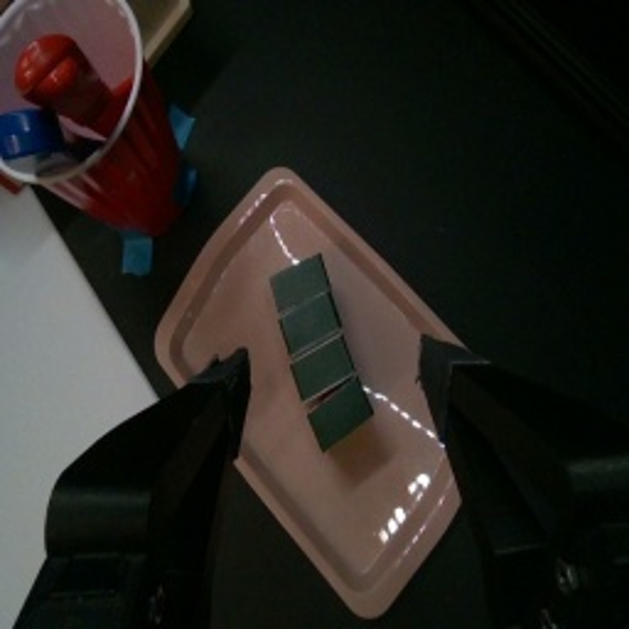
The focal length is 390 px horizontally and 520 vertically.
<question>How far is the point at [281, 359] from me, looking through this camera?</question>
<answer>287 millimeters</answer>
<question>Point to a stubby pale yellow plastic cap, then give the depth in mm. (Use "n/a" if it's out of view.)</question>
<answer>n/a</answer>
